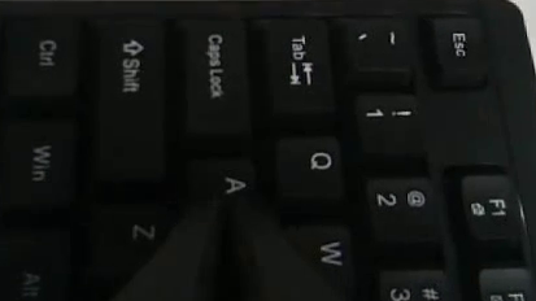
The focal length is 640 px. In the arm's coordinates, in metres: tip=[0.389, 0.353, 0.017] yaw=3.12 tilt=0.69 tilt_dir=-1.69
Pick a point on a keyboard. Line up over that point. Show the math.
Keyboard: pixel (83, 88)
Where the gripper would land: (212, 279)
Offset right in the image ≈ -0.031 m
Offset up in the image ≈ 0.039 m
Image right, in the arm's axes = (cos(yaw), sin(yaw)) = (cos(3.12), sin(3.12)) = (-1.000, 0.022)
Image up, in the arm's axes = (-sin(yaw), cos(yaw)) = (-0.022, -1.000)
Move = offset right * image right + offset up * image up = -0.031 * (-1.000, 0.022) + 0.039 * (-0.022, -1.000) = (0.030, -0.040) m
Target = tip + move = (0.389, 0.353) + (0.030, -0.040) = (0.419, 0.313) m
Distance to move = sqrt(0.030^2 + (-0.040)^2) = 0.050 m
Lined up before the move (within 0.02 m)? 0.050 >= 0.02, so no
